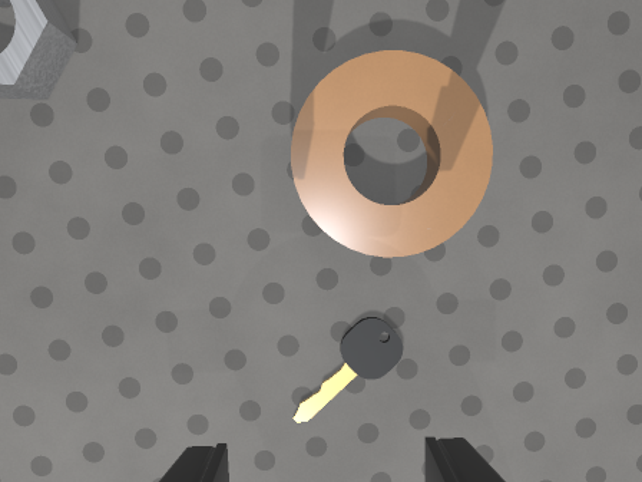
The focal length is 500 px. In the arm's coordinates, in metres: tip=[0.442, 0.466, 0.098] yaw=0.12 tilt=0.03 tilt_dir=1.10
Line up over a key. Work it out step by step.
Key: at (357, 360)
Spot straight below the gripper: (318, 339)
Gap right in the picture ≈ 0.014 m
Gap up in the picture ≈ -0.008 m
Picture right, in the arm's axes = (cos(yaw), sin(yaw)) = (cos(0.12), sin(0.12)) = (0.993, 0.120)
Picture up, in the arm's axes = (-sin(yaw), cos(yaw)) = (-0.120, 0.993)
Move = gap right * picture right + gap up * picture up = 0.014 * (0.993, 0.120) + (-0.008) * (-0.120, 0.993) = (0.015, -0.006) m
Goal = tip + move = (0.442, 0.466) + (0.015, -0.006) = (0.457, 0.460) m
Length of the move = sqrt(0.015^2 + (-0.006)^2) = 0.016 m
Lined up before moving (within 0.02 m)? 0.016 < 0.02, so yes
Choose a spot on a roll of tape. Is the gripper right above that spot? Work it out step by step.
Roll of tape: at (440, 132)
Spot straight below the gripper: (318, 339)
Gap right in the picture ≈ 0.042 m
Gap up in the picture ≈ 0.072 m
Picture right, in the arm's axes = (cos(yaw), sin(yaw)) = (cos(0.12), sin(0.12)) = (0.993, 0.120)
Picture up, in the arm's axes = (-sin(yaw), cos(yaw)) = (-0.120, 0.993)
Move = gap right * picture right + gap up * picture up = 0.042 * (0.993, 0.120) + 0.072 * (-0.120, 0.993) = (0.033, 0.077) m
Goal = tip + move = (0.442, 0.466) + (0.033, 0.077) = (0.475, 0.543) m
Length of the move = sqrt(0.033^2 + 0.077^2) = 0.084 m
Lined up (within 0.02 m)? 0.084 >= 0.02, so no
